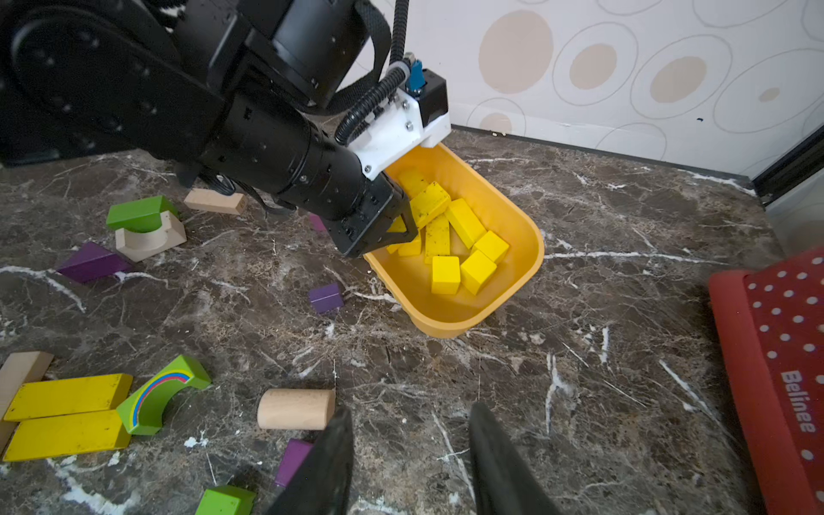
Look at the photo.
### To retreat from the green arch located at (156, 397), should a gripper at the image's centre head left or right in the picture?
right

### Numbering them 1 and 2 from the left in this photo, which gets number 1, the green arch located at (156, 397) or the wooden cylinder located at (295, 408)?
the green arch

